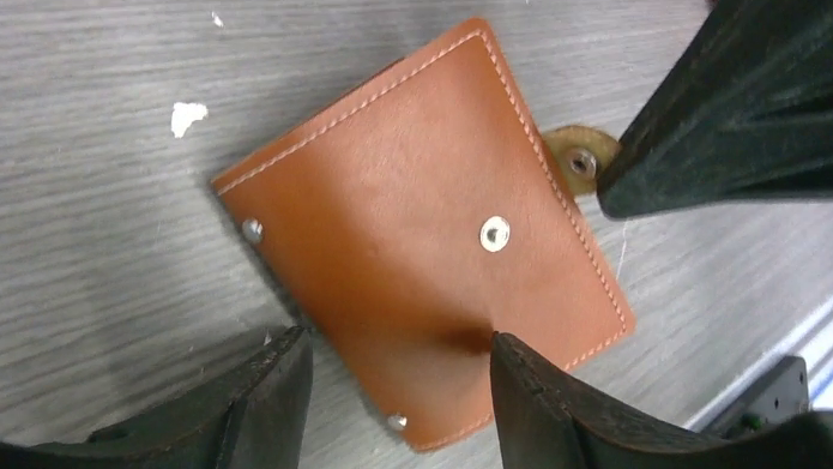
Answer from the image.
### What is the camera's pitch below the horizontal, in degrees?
55°.

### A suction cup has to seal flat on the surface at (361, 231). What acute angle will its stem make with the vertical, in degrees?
29°.

